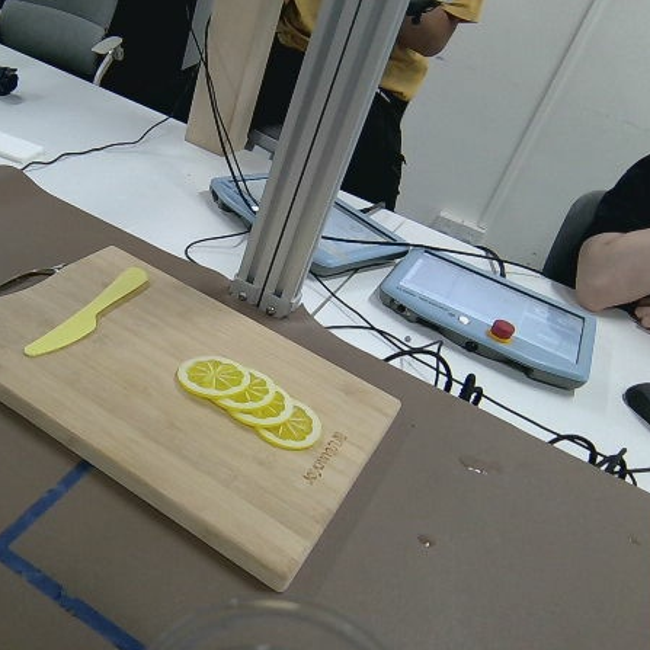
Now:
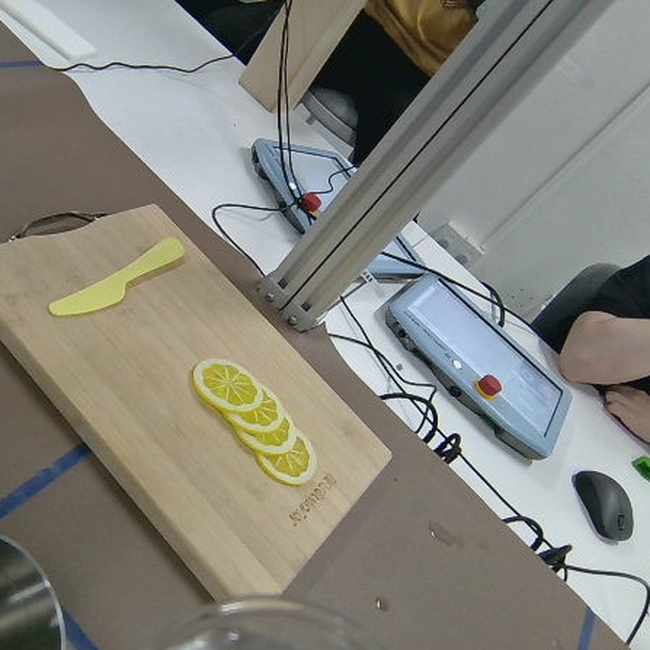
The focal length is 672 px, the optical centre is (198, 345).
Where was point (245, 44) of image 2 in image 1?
[177, 104]
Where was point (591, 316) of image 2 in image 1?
[593, 241]
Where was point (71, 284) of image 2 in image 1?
[43, 327]
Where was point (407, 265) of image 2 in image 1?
[389, 246]
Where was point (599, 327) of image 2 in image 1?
[606, 250]
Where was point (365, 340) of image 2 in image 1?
[366, 324]
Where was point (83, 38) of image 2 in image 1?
[29, 142]
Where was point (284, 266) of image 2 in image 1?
[245, 264]
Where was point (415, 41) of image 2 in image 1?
hidden
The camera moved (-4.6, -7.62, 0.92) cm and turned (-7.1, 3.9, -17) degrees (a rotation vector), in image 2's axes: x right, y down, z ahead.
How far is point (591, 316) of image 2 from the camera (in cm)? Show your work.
Same point in image 1: (593, 241)
Lens distortion: small
Corrected for the turn = (593, 241) rotated by (7.1, -3.9, 17) degrees = (565, 273)
Disparity in y = 273 - 316 = -43 px
Pixels from centre = 273 - 345 = -72 px
Depth = (focal length × move down - pixels from centre × move ahead) / disparity = (672 × (-7.62) - (-72) × 0.92) / (-43) = (-5120.64 - (-66.24)) / (-43) = -5054.4 / (-43) = 117.5 cm
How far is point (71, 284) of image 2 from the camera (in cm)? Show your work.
Same point in image 1: (43, 327)
Lens distortion: small
Corrected for the turn = (43, 327) rotated by (7.1, -3.9, 17) degrees = (17, 190)
Disparity in y = 190 - 284 = -94 px
Pixels from centre = 190 - 345 = -155 px
Depth = (focal length × move down - pixels from centre × move ahead) / disparity = (672 × (-7.62) - (-155) × 0.92) / (-94) = (-5120.64 - (-142.6)) / (-94) = -4978.04 / (-94) = 53.0 cm
